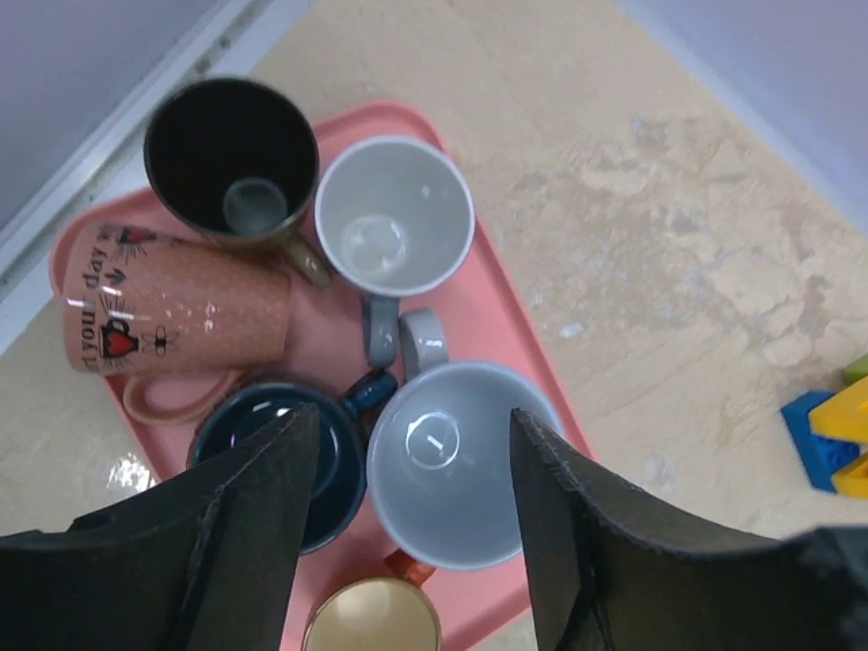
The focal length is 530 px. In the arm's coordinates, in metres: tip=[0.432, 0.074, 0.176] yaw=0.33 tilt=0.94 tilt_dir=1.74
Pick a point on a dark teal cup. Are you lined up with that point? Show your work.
Dark teal cup: at (263, 400)
Where the gripper would land, going straight down: (383, 404)
Error right in the image ≈ -0.050 m
Error up in the image ≈ 0.000 m
Image right, in the arm's axes = (cos(yaw), sin(yaw)) = (cos(0.33), sin(0.33)) = (0.946, 0.324)
Image up, in the arm's axes = (-sin(yaw), cos(yaw)) = (-0.324, 0.946)
Move = error right × image right + error up × image up = -0.050 × (0.946, 0.324) + 0.000 × (-0.324, 0.946) = (-0.047, -0.016) m
Goal = tip + move = (0.432, 0.074) + (-0.047, -0.016) = (0.385, 0.058) m
Distance to move = √((-0.047)² + (-0.016)²) = 0.050 m
Lined up (within 0.02 m)? 0.050 ≥ 0.02, so no
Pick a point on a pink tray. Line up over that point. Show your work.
Pink tray: at (483, 315)
Where the gripper would land, going straight down: (383, 404)
Error right in the image ≈ 0.072 m
Error up in the image ≈ 0.048 m
Image right, in the arm's axes = (cos(yaw), sin(yaw)) = (cos(0.33), sin(0.33)) = (0.946, 0.324)
Image up, in the arm's axes = (-sin(yaw), cos(yaw)) = (-0.324, 0.946)
Move = error right × image right + error up × image up = 0.072 × (0.946, 0.324) + 0.048 × (-0.324, 0.946) = (0.053, 0.069) m
Goal = tip + move = (0.432, 0.074) + (0.053, 0.069) = (0.485, 0.143) m
Distance to move = √(0.053² + 0.069²) = 0.087 m
Already lined up (within 0.02 m)? 0.087 ≥ 0.02, so no
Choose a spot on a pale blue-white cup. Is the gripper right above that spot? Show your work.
Pale blue-white cup: at (438, 450)
Where the gripper would land, going straight down: (383, 404)
Error right in the image ≈ 0.041 m
Error up in the image ≈ -0.030 m
Image right, in the arm's axes = (cos(yaw), sin(yaw)) = (cos(0.33), sin(0.33)) = (0.946, 0.324)
Image up, in the arm's axes = (-sin(yaw), cos(yaw)) = (-0.324, 0.946)
Move = error right × image right + error up × image up = 0.041 × (0.946, 0.324) + (-0.030) × (-0.324, 0.946) = (0.049, -0.015) m
Goal = tip + move = (0.432, 0.074) + (0.049, -0.015) = (0.481, 0.059) m
Distance to move = √(0.049² + (-0.015)²) = 0.051 m
Lined up (within 0.02 m)? 0.051 ≥ 0.02, so no
